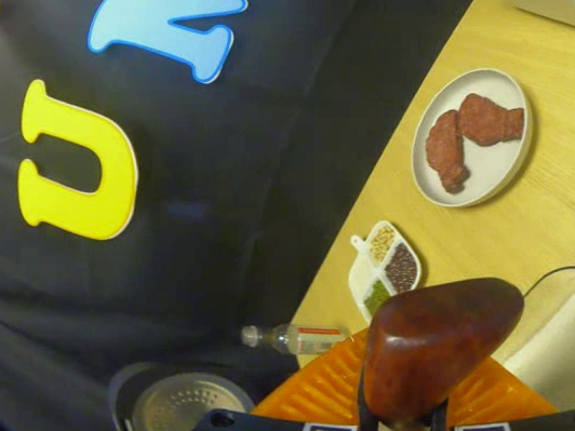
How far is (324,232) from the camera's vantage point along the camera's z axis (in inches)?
29.71

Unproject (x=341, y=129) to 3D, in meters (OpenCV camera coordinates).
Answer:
(0.096, -0.185, 0.633)

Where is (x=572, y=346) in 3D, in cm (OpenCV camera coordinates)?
(22.9, 14.1, 20.5)

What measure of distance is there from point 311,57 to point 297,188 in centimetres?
28.6

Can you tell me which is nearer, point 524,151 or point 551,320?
point 551,320

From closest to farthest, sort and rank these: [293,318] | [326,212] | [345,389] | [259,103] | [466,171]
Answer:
[345,389]
[466,171]
[259,103]
[326,212]
[293,318]

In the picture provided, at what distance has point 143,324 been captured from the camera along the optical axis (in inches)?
32.80

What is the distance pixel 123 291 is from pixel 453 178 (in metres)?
0.799

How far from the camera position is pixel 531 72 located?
1.019 feet

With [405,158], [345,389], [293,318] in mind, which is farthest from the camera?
[293,318]

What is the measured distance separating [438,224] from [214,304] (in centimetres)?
61.0

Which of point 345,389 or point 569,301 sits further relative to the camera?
point 569,301

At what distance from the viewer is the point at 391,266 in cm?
49.5

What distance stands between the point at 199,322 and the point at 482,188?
0.769 metres

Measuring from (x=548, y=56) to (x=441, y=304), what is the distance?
416 millimetres

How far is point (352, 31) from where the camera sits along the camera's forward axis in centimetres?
53.3

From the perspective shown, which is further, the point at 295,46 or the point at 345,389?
the point at 295,46

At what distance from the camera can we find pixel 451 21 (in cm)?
51.7

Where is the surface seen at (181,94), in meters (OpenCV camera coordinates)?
(-0.207, -0.233, 0.576)

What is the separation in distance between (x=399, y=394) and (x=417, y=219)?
438 mm

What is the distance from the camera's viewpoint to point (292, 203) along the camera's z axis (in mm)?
711

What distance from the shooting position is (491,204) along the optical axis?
1.148 feet

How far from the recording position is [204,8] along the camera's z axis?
0.494 metres
